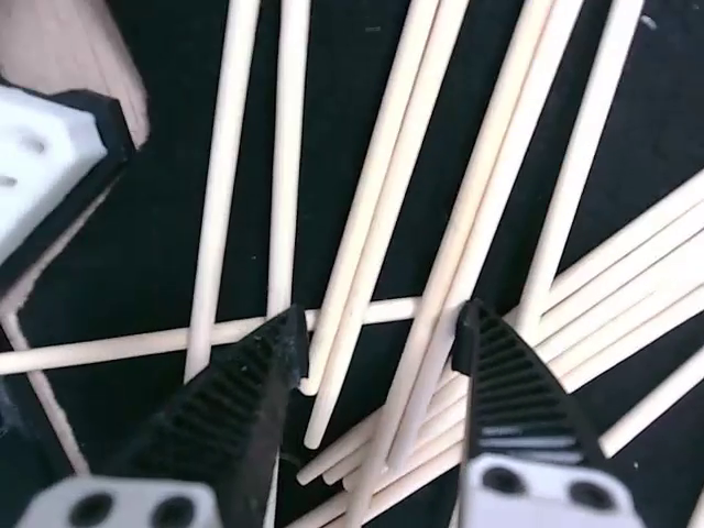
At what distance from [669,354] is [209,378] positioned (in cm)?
12.1

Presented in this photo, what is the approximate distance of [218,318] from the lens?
0.447ft

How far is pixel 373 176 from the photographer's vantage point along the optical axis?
12.1 cm

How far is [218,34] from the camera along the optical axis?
112mm

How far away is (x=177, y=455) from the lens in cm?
8.5

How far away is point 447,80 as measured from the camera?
0.115m

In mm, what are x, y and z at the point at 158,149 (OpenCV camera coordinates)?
(-45, -26, 120)

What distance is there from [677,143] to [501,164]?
0.042 m

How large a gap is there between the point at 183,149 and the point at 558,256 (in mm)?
96

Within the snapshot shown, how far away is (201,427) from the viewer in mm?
91

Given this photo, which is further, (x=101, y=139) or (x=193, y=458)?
(x=101, y=139)

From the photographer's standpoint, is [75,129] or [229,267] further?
[229,267]

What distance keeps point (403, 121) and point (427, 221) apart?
26 millimetres

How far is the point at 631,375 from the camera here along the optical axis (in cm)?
14.0

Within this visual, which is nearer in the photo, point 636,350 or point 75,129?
point 75,129

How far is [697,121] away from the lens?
0.384 feet

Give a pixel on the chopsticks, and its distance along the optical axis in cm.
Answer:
(363, 220), 12.4 cm

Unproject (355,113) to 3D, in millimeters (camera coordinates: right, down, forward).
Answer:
(2, -34, 118)
